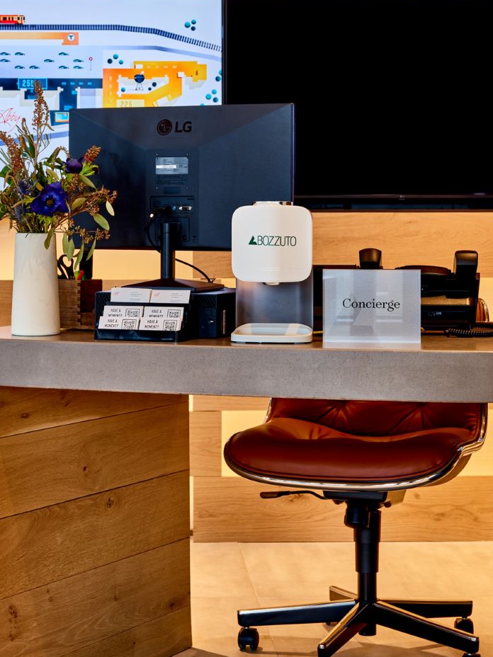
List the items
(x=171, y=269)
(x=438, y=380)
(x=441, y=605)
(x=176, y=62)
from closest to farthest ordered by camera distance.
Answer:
(x=438, y=380)
(x=171, y=269)
(x=441, y=605)
(x=176, y=62)

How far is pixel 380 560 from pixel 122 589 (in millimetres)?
1338

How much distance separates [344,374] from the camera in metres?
2.18

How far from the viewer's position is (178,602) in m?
2.94

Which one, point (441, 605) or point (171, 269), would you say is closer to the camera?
point (171, 269)

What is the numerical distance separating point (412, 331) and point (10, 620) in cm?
109

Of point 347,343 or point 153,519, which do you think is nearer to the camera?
point 347,343

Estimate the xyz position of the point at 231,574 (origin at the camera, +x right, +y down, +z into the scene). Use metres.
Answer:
(-0.05, 0.80, 3.63)

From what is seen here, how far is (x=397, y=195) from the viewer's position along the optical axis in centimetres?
409

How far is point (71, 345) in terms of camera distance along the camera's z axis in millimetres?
2302

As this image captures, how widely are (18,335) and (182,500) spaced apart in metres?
0.76

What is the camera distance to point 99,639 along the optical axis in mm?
2669

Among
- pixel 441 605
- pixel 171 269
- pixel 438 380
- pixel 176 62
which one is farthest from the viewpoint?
pixel 176 62

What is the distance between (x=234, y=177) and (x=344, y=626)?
3.82 feet

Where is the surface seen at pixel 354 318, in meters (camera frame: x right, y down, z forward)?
(0.22, -0.02, 2.30)

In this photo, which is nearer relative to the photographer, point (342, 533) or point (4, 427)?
point (4, 427)

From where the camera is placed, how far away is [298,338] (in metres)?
2.30

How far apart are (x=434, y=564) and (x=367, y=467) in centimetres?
131

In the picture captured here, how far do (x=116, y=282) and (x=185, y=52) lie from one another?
2.93 ft

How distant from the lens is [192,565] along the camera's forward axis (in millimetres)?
3747

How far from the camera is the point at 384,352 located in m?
2.18

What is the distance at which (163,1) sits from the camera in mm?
3962

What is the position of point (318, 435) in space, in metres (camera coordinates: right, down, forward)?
(0.20, 0.29, 3.05)
